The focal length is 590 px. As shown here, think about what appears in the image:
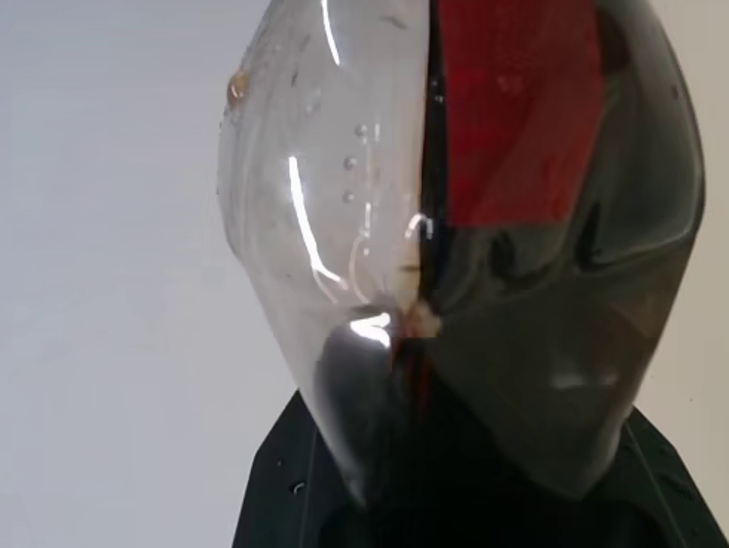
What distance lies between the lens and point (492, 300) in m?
0.071

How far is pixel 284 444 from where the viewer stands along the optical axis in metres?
0.072

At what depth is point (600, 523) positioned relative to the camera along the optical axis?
0.064 m

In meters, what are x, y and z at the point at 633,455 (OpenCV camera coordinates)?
(0.035, 0.024, 0.075)

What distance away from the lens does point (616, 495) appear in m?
0.066

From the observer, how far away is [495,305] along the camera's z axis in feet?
0.234

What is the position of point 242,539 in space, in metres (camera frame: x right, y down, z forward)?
(-0.012, 0.027, 0.060)

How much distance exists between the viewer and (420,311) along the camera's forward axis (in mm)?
73

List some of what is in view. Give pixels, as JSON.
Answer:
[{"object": "bottle", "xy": [481, 207]}]

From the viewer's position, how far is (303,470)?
0.224ft

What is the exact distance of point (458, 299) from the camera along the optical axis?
72 millimetres
